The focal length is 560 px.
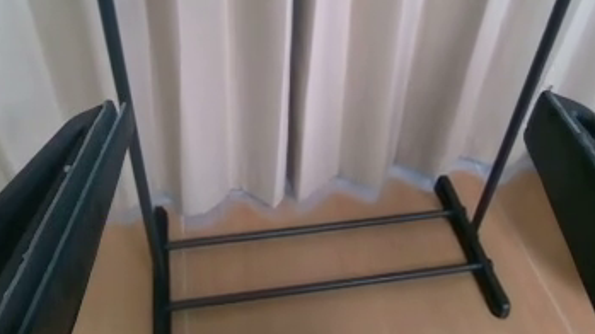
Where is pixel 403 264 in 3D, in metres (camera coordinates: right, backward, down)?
(0.251, -1.353, 0.231)

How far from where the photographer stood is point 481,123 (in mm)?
1461

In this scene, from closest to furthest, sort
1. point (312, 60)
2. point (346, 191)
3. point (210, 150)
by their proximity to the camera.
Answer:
1. point (312, 60)
2. point (210, 150)
3. point (346, 191)

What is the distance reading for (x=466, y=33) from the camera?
3.884 ft

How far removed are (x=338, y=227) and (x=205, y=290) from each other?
362mm

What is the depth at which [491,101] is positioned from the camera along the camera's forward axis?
140.6cm

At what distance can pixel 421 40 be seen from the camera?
1243 millimetres

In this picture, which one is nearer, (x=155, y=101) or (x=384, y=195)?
(x=155, y=101)

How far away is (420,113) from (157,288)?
2.450 ft

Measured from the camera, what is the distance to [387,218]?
1.437 meters

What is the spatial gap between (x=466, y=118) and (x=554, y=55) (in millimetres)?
245

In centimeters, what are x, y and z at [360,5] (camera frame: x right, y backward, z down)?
(12.7, -111.4, -32.6)

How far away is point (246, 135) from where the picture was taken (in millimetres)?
1308

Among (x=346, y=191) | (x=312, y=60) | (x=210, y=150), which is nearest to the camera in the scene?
(x=312, y=60)

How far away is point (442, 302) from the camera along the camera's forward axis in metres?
1.286

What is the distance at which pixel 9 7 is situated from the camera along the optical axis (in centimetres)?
98.5

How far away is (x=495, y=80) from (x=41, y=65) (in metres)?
1.028

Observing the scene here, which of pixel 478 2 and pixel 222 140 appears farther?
pixel 222 140

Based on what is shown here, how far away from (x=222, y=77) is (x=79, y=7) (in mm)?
322

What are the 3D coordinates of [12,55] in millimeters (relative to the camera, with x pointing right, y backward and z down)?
(-545, -1048, -215)

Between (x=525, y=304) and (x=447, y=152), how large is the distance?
404mm

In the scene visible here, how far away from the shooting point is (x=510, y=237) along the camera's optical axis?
1.421m
